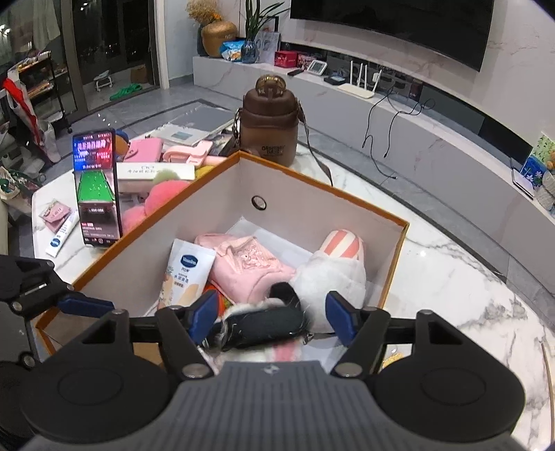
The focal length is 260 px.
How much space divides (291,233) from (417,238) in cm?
21.9

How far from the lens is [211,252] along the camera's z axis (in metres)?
0.257

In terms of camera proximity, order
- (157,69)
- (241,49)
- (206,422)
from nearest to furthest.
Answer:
1. (206,422)
2. (241,49)
3. (157,69)

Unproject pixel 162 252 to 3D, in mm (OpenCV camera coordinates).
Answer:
(-117, 19, 258)

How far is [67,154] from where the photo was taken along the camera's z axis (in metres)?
1.306

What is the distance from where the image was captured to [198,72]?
6.569ft

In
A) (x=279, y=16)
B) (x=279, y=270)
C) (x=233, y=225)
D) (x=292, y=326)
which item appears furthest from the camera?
(x=279, y=16)

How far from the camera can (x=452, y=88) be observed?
0.956 m

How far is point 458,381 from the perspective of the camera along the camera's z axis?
0.137 feet

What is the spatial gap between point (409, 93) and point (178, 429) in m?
1.596

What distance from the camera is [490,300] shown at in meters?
0.301

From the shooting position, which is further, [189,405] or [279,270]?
[279,270]

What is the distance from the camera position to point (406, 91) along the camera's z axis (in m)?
1.157

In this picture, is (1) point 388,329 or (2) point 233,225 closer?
(1) point 388,329

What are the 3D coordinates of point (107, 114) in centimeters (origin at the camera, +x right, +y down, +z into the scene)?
(-144.9, -104.5, 176.1)

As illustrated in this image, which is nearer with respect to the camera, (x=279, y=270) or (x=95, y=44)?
(x=279, y=270)

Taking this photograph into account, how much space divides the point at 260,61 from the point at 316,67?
1.560 ft

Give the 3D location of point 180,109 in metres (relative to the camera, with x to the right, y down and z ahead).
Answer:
(-0.704, -0.949, 1.732)

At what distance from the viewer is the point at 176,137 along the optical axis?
535 mm

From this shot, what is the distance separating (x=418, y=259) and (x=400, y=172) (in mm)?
1048

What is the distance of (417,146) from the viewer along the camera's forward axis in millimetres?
1080

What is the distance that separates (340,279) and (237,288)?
3.75 inches

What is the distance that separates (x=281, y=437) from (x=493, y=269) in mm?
1289
